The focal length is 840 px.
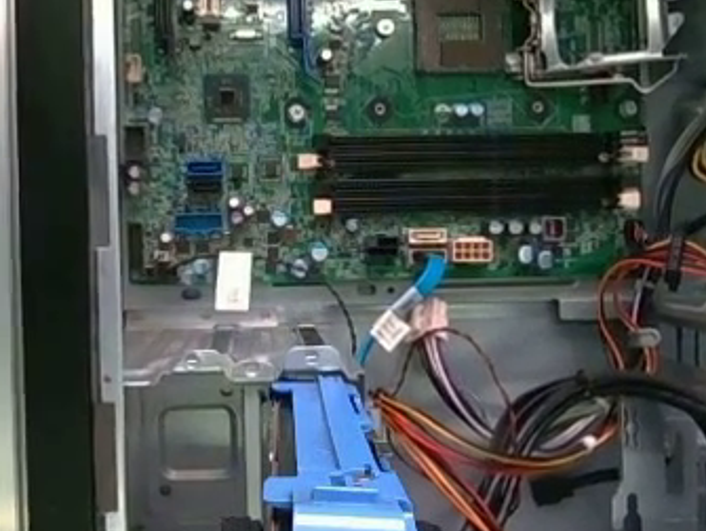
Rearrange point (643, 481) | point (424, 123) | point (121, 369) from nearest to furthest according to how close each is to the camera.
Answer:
point (121, 369)
point (643, 481)
point (424, 123)

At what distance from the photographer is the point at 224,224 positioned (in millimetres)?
384

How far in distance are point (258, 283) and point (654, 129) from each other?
20.8 centimetres

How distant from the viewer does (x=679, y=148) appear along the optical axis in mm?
402

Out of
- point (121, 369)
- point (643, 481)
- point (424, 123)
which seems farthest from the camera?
point (424, 123)

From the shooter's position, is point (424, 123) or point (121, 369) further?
point (424, 123)

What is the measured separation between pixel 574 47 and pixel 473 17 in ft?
0.165

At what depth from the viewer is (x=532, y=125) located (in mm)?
401

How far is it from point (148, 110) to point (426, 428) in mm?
189

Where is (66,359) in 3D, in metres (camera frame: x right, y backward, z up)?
(-0.080, -0.228, -0.026)

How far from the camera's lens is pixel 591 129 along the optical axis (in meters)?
0.404

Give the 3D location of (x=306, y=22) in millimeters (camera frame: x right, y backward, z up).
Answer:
(-22, -385, 114)

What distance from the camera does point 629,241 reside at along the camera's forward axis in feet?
1.319

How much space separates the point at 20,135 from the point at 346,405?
0.116 meters

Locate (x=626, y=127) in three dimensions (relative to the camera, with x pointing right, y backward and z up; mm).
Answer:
(129, -405, 66)

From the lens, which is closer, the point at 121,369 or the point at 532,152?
the point at 121,369

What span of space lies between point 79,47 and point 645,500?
0.967 ft

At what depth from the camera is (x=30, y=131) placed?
224 millimetres

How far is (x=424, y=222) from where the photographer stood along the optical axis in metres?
0.394

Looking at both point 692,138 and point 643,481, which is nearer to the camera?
point 643,481

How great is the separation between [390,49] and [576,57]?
0.088 m

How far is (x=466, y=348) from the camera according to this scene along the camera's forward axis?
412mm

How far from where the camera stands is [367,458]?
167mm
